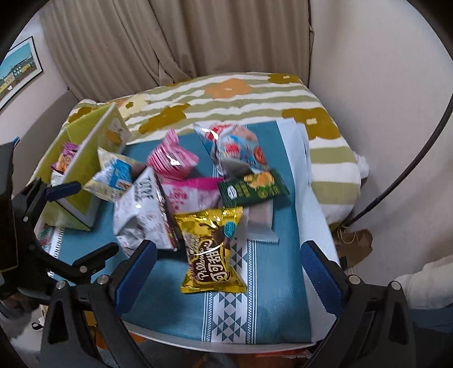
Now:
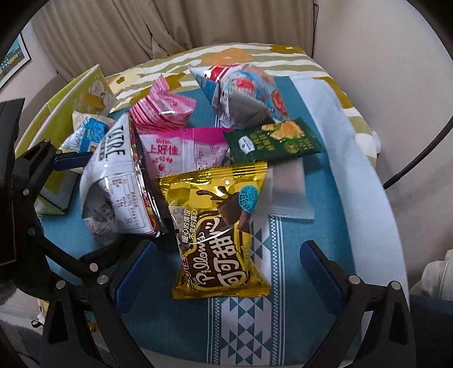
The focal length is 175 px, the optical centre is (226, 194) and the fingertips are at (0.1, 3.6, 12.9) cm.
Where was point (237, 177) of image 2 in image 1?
[224, 216]
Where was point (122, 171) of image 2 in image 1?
[152, 210]
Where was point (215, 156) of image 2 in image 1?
[212, 198]
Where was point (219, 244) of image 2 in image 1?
[211, 255]
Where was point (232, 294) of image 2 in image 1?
[221, 289]
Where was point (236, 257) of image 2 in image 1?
[221, 263]
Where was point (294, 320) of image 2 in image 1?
[262, 310]
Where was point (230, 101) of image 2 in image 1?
[221, 161]
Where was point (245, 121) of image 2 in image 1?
[233, 172]
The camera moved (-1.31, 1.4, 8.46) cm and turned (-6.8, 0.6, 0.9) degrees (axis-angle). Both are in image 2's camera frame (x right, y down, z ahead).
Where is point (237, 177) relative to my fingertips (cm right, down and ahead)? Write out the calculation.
In image 1: (224, 216)
Lens distortion: small
Without the rotation = (224, 216) rotated by (6.8, -0.6, -0.9) degrees = (222, 195)
Disparity in y = 195 - 177 = 18 px
Pixels from centre = 195 - 194 = 1 px
Depth = (focal length · move down - pixels from centre · move ahead) / disparity = (175 · 1.4 - 1 · 8.46) / 18 = (245 - 8.46) / 18 = 236.54 / 18 = 13.1 cm
Right of the camera = (x - centre x) · depth / focal length = (237 - 226) · 13.1 / 175 = 0.8 cm
Down from the camera = (y - centre y) · depth / focal length = (177 - 194) · 13.1 / 175 = -1.3 cm
Offset = (right, down, depth) - fingertips = (0.8, -1.3, 13.1) - (0.1, 3.6, 12.9) = (0.7, -4.9, 0.2) cm
Would closing now pinch that exact spot? no
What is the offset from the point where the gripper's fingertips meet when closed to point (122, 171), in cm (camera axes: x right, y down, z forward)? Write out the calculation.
In image 1: (152, 210)
Lens distortion: too large to triangulate
Depth by eye ≈ 11.0 cm
Right of the camera ≈ -7.6 cm
Down from the camera ≈ -1.6 cm
Offset = (right, down, depth) - fingertips = (-7.6, -1.6, 11.0) - (0.1, 3.6, 12.9) = (-7.7, -5.2, -1.9) cm
Would closing now pinch that exact spot? no
